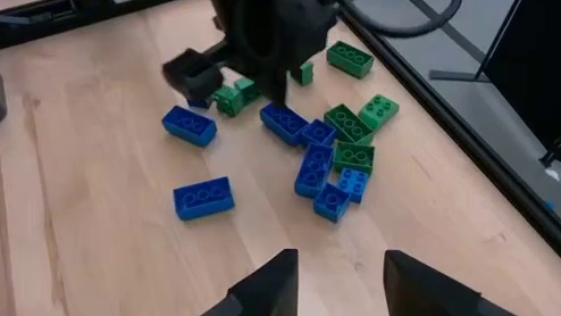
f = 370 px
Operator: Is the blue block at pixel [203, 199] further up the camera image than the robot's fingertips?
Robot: yes
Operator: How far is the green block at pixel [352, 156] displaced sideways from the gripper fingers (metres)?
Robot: right by 0.037 m
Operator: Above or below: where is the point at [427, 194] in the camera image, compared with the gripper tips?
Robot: above
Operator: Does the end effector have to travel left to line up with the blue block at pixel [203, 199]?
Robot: yes
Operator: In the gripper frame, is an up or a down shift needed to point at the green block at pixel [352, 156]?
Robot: down
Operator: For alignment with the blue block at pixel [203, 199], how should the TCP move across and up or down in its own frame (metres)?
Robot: left by 0.132 m; down by 0.091 m
